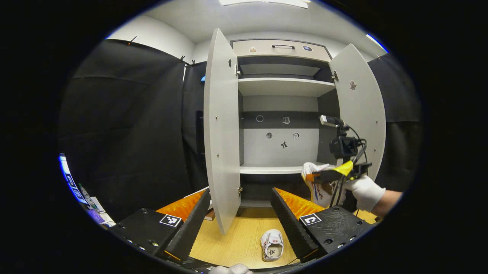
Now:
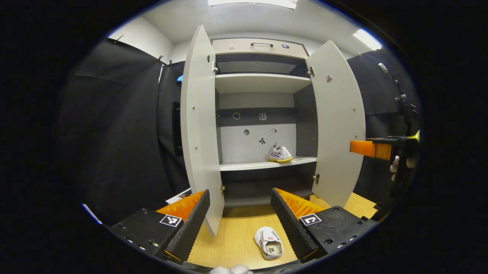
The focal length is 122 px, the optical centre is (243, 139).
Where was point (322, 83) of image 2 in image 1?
[346, 89]
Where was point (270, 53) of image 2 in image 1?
[292, 56]
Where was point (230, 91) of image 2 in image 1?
[254, 93]
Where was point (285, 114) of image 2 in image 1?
[309, 118]
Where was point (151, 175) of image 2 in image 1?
[173, 171]
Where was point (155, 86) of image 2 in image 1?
[179, 87]
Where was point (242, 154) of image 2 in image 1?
[263, 157]
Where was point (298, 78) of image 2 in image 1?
[321, 83]
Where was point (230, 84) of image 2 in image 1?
[253, 87]
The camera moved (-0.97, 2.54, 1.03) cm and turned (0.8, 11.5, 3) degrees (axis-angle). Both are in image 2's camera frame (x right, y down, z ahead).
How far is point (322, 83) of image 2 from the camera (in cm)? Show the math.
Same point in image 1: (346, 89)
Lens distortion: too large to triangulate
Depth by eye ≈ 40.0 cm
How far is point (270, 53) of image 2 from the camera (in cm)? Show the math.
Same point in image 1: (292, 56)
Lens distortion: too large to triangulate
Depth by eye ≈ 46.9 cm
